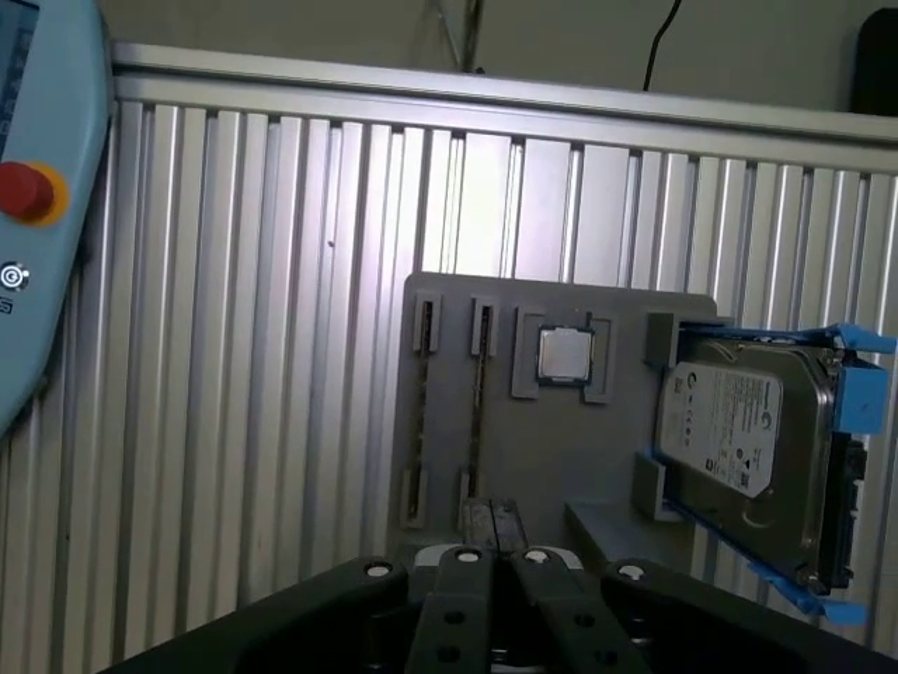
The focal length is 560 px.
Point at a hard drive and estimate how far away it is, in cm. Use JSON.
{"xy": [755, 448], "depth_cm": 25.9}
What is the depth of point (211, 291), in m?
0.36
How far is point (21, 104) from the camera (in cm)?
31.8
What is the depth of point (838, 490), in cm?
22.0
